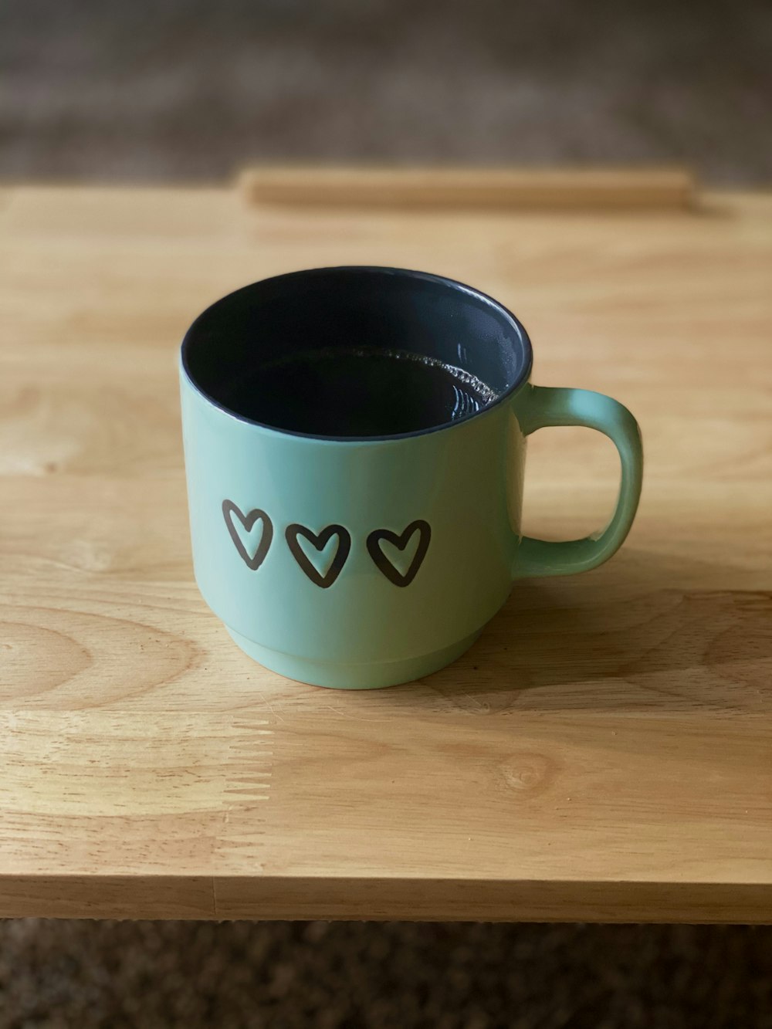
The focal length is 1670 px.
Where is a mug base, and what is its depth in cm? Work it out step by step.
Location: (351, 671)
Opposite edges: (231, 638), (458, 657)
Size in the image = √((458 − 231)² + (657 − 638)²) = 228 px
Physical size ≈ 6.1 cm
Depth = focal length × physical size ÷ size in the image = 1670 × 6.1 ÷ 228 = 44.7 cm
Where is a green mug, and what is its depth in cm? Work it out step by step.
Location: (372, 499)
Opposite edges: (205, 311), (502, 604)
Size in the image = √((502 − 205)² + (604 − 311)²) = 417 px
Physical size ≈ 10.8 cm
Depth = focal length × physical size ÷ size in the image = 1670 × 10.8 ÷ 417 = 43.3 cm
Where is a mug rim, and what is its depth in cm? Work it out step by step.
Location: (391, 271)
Opposite edges: (181, 354), (533, 348)
Size in the image = √((533 − 181)² + (354 − 348)²) = 352 px
Physical size ≈ 9.2 cm
Depth = focal length × physical size ÷ size in the image = 1670 × 9.2 ÷ 352 = 43.6 cm
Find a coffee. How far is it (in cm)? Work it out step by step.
Location: (355, 392)
Opposite edges: (221, 392), (497, 394)
Size in the image = √((497 − 221)² + (394 − 392)²) = 276 px
Physical size ≈ 7.7 cm
Depth = focal length × physical size ÷ size in the image = 1670 × 7.7 ÷ 276 = 46.6 cm
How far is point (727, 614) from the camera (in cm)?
48.8
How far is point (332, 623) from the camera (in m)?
0.429
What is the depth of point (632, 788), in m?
0.431
